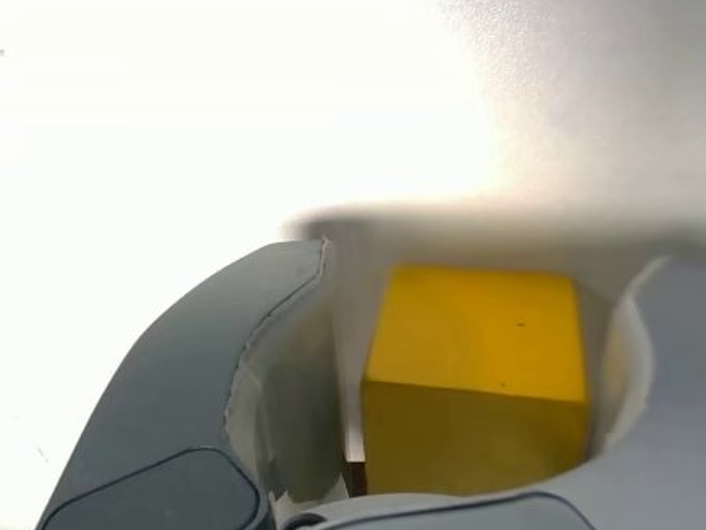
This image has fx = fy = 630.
Is the camera more than 30 centimetres away from the point at (130, 209)? No.
Guess how far the point at (512, 214) is from the lens. 13.4 centimetres.
Along the viewing direction, how far away is the point at (488, 314)? 12.8 centimetres.
How far away does the point at (406, 461) sit from the point where this was shot? 12.2 centimetres.
Where along the depth axis is the point at (530, 429), counting from the camera? 11.2 centimetres.
The point at (432, 341) is how far from the camera? 12.2 centimetres.
For this image, determine the depth of the point at (650, 131). 12.0 centimetres.
